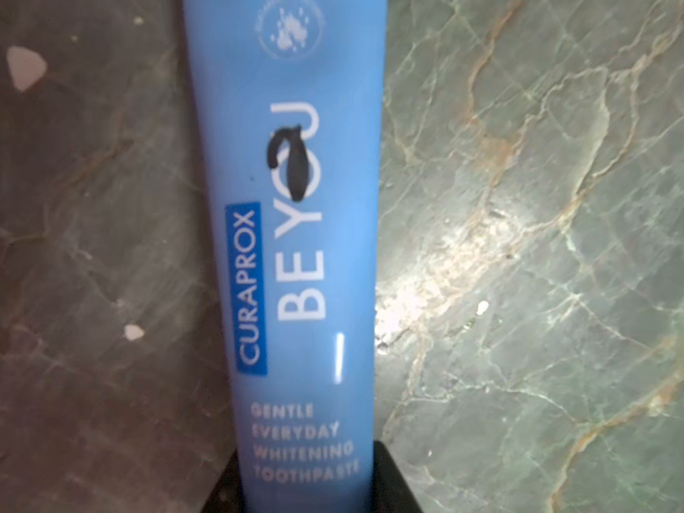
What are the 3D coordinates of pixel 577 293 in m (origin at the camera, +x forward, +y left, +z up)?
(0.112, -0.068, -0.010)

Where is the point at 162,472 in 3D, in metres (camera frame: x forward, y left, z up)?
(0.097, 0.051, -0.057)

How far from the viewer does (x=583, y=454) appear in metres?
0.121

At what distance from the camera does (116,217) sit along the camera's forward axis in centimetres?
8.5

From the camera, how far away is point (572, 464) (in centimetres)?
12.1

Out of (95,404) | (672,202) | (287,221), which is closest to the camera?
(287,221)

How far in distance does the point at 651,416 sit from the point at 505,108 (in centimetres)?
10.4

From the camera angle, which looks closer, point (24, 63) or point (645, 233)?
point (24, 63)

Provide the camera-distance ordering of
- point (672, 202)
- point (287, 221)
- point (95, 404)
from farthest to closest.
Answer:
point (672, 202), point (95, 404), point (287, 221)

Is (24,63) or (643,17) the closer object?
(24,63)

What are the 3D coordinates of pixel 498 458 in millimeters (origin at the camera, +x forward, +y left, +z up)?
(116, -48, -59)

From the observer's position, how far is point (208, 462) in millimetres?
99

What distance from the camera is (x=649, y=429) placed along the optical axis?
0.124 metres

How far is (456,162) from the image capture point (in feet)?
0.326

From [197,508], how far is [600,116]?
0.501ft

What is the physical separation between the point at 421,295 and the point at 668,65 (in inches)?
3.53

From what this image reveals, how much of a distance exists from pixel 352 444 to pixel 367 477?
1.0 cm

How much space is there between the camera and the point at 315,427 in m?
0.073

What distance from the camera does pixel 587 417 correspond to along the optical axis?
119mm

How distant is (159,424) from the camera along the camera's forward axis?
0.310 ft

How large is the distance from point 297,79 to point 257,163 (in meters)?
0.017

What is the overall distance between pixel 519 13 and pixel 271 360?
10.1cm

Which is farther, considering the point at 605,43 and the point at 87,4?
the point at 605,43
